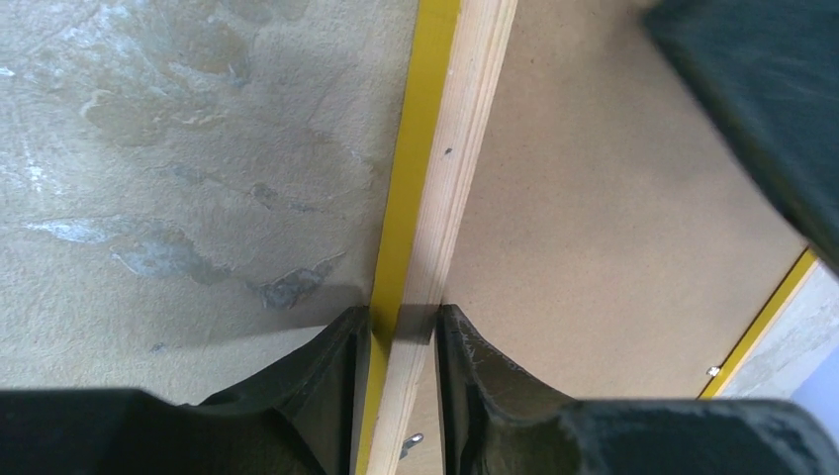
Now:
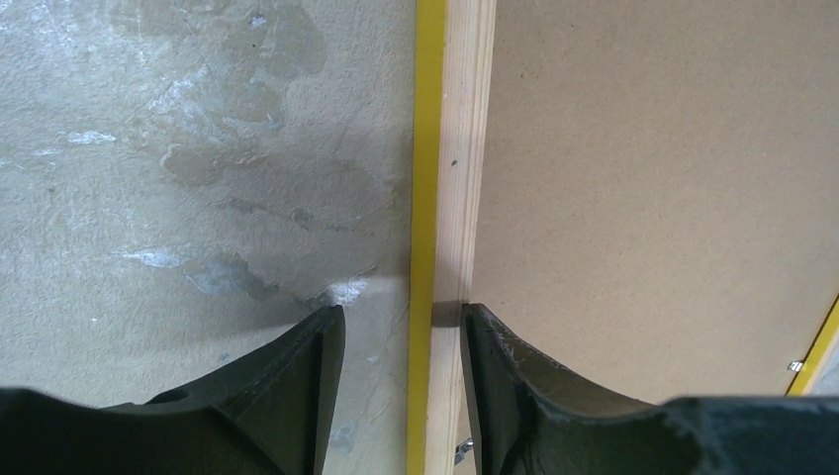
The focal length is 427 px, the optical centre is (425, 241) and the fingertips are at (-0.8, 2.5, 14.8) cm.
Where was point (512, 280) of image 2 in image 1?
[483, 280]
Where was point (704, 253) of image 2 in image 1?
[664, 266]
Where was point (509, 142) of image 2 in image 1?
[506, 133]
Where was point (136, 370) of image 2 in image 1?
[43, 361]
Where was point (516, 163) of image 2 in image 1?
[510, 158]
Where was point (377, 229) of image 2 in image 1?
[350, 212]
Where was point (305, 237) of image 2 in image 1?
[266, 217]
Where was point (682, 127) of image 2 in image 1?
[673, 139]
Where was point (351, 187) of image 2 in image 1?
[325, 163]
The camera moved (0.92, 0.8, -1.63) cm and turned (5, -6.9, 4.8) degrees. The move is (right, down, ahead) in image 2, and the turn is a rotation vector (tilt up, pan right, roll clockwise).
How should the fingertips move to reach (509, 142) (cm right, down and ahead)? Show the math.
Match in image 1: (506, 133)
Lens distortion: small
With the camera's turn undone = (506, 133) rotated by (-5, 6.9, -4.8) degrees = (551, 161)
Parallax in x = 551 - 509 = 42 px
Pixels from centre = 551 - 425 = 126 px
Depth = (focal length · move right - pixels from centre · move ahead) / parallax = (427 · 0.92 - 126 · (-1.63)) / 42 = (392.84 - (-205.38)) / 42 = 598.22 / 42 = 14.2 cm
Right of the camera = (x - centre x) · depth / focal length = (509 - 425) · 14.2 / 427 = 2.8 cm
Down from the camera = (y - centre y) · depth / focal length = (142 - 241) · 14.2 / 427 = -3.3 cm
From the fingertips = (right, down, depth) - fingertips = (2.8, -3.3, 14.2) - (-0.8, 2.5, 14.8) = (3.6, -5.8, -0.6) cm
Between the fingers? no
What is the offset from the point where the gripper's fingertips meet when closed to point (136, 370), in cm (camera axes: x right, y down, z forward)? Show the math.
Match in image 1: (43, 361)
Lens distortion: small
With the camera's turn undone = (43, 361) rotated by (-5, 6.9, -4.8) degrees = (129, 417)
Parallax in y = 417 - 370 = 47 px
Pixels from centre = 417 - 241 = 176 px
Depth = (focal length · move down - pixels from centre · move ahead) / parallax = (427 · 0.8 - 176 · (-1.63)) / 47 = (341.6 - (-286.88)) / 47 = 628.48 / 47 = 13.4 cm
Right of the camera = (x - centre x) · depth / focal length = (136 - 425) · 13.4 / 427 = -9.1 cm
Down from the camera = (y - centre y) · depth / focal length = (370 - 241) · 13.4 / 427 = 4.0 cm
From the fingertips = (right, down, depth) - fingertips = (-9.1, 4.0, 13.4) - (-0.8, 2.5, 14.8) = (-8.3, 1.5, -1.4) cm
Between the fingers? no
